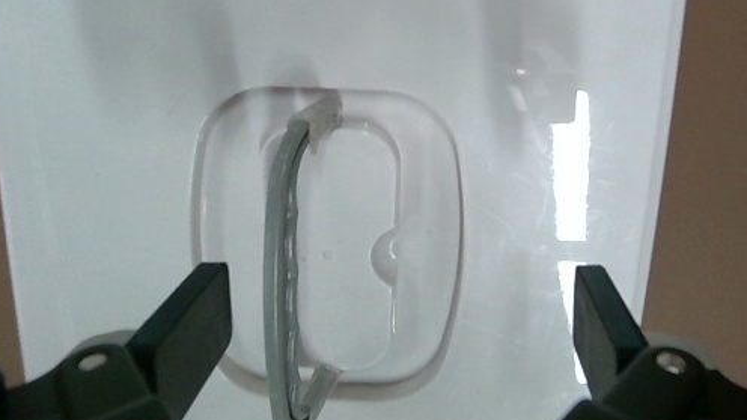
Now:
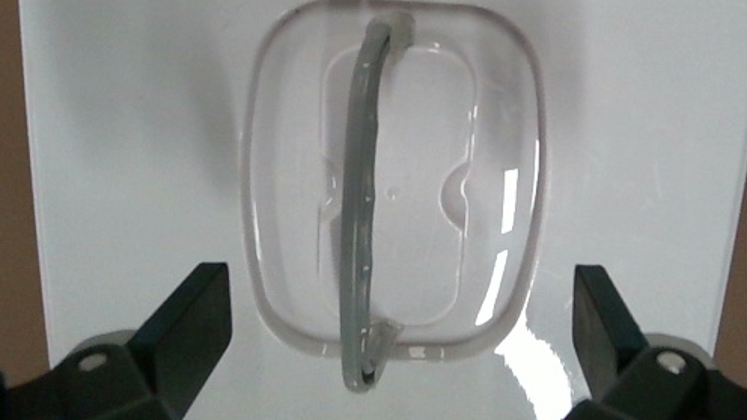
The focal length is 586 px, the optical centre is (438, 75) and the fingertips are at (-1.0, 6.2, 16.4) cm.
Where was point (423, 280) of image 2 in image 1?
[358, 331]
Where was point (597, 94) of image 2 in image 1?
[510, 169]
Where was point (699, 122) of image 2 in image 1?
[605, 193]
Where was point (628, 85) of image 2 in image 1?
[538, 160]
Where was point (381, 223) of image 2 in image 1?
[316, 281]
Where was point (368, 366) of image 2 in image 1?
[299, 412]
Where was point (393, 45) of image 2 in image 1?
[324, 125]
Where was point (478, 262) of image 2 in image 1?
[408, 314]
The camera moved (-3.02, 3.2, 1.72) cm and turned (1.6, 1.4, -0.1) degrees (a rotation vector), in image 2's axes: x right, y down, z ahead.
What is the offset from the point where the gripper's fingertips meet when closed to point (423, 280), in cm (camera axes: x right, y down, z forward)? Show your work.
Match in image 1: (358, 331)
Lens distortion: small
Corrected for the turn = (358, 331) rotated by (-1.6, -1.4, 0.1) degrees = (342, 352)
Shift in x = 342 - 423 = -81 px
Pixels from centre = 342 - 438 = -96 px
Depth = (focal length * move right - pixels from centre * move ahead) / shift = (586 * (-3.02) - (-96) * 1.72) / (-81) = (-1769.72 - (-165.12)) / (-81) = -1604.6 / (-81) = 19.8 cm
Right of the camera = (x - centre x) * depth / focal length = (423 - 438) * 19.8 / 586 = -0.5 cm
Down from the camera = (y - centre y) * depth / focal length = (280 - 75) * 19.8 / 586 = 6.9 cm
Offset = (right, down, depth) - fingertips = (-0.5, 6.9, 19.8) - (-1.0, 6.2, 16.4) = (0.5, 0.7, 3.4) cm
Is that point where the fingertips would close? no
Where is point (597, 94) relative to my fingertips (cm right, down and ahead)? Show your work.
Match in image 1: (510, 169)
Lens distortion: small
Corrected for the turn = (510, 169) rotated by (-1.6, -1.4, 0.1) degrees = (496, 186)
Shift in x = 496 - 597 = -101 px
Pixels from centre = 496 - 438 = 58 px
Depth = (focal length * move right - pixels from centre * move ahead) / shift = (586 * (-3.02) - 58 * 1.72) / (-101) = (-1769.72 - 99.76) / (-101) = -1869.48 / (-101) = 18.5 cm
Right of the camera = (x - centre x) * depth / focal length = (597 - 438) * 18.5 / 586 = 5.0 cm
Down from the camera = (y - centre y) * depth / focal length = (94 - 75) * 18.5 / 586 = 0.6 cm
Offset = (right, down, depth) - fingertips = (5.0, 0.6, 18.5) - (-1.0, 6.2, 16.4) = (6.0, -5.6, 2.1) cm
Is that point where the fingertips would close? no
